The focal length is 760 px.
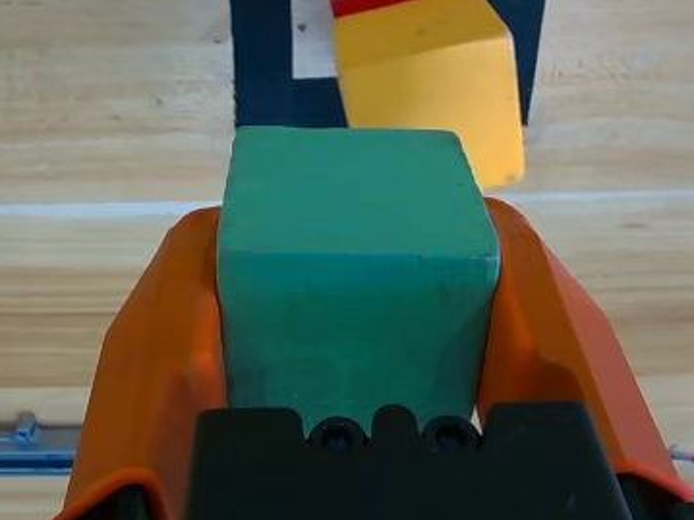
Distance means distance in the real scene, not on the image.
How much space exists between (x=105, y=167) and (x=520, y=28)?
15.1cm

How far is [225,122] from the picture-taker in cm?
26.0

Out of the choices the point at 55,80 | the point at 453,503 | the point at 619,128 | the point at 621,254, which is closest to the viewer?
the point at 453,503

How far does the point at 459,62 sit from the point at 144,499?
0.386 feet

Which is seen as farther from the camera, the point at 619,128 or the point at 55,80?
the point at 619,128

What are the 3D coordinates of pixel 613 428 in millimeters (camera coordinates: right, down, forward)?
(30, 19, 91)

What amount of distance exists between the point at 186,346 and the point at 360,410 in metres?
0.037

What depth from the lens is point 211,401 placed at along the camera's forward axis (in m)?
0.103

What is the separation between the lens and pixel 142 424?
0.092 m

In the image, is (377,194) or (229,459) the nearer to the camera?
(229,459)

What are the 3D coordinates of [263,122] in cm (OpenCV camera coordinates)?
(-2.9, -4.8, 26.1)

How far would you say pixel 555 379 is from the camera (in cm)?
10.0

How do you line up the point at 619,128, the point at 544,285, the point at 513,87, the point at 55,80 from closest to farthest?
the point at 544,285
the point at 513,87
the point at 55,80
the point at 619,128

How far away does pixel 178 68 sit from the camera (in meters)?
0.248

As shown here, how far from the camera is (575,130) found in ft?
0.887

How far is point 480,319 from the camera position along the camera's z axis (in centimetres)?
11.8

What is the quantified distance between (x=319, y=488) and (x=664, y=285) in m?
0.271

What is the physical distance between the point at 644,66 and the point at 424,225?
7.01 inches

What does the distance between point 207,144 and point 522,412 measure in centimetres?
20.2

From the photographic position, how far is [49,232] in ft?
0.924

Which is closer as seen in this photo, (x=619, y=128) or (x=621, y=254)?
(x=619, y=128)

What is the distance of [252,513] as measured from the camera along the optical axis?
2.81 inches

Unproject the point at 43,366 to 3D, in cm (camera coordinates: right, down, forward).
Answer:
(-12.9, 4.5, 31.9)
